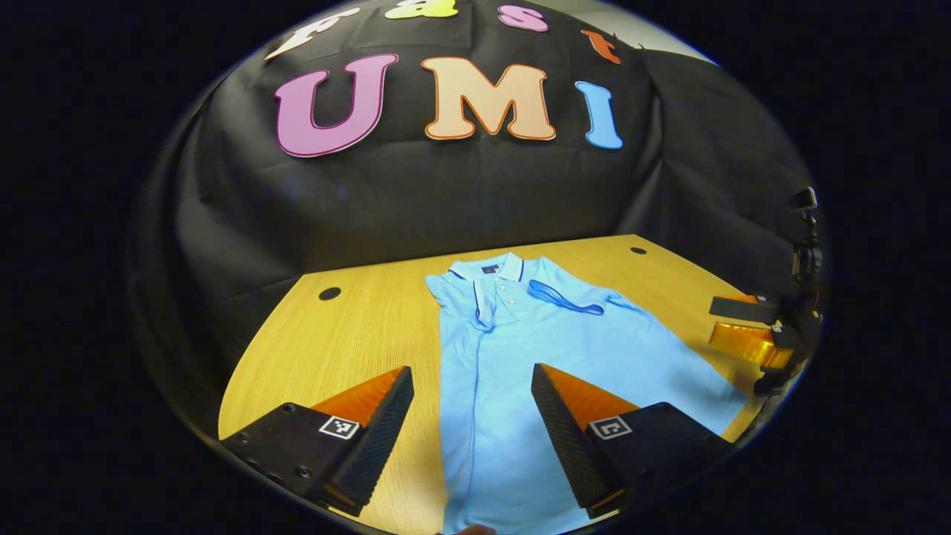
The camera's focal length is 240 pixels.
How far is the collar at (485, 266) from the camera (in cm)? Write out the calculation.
True size ≈ 16.1 cm
Edge pixels: (452, 266), (523, 266)
Size in the image = 523 − 452 = 71 px
Depth = focal length × true size ÷ size in the image = 240 × 16.1 ÷ 71 = 54.4 cm
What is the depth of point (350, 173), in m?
0.444
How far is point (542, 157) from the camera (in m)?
0.528
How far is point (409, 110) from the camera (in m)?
0.396
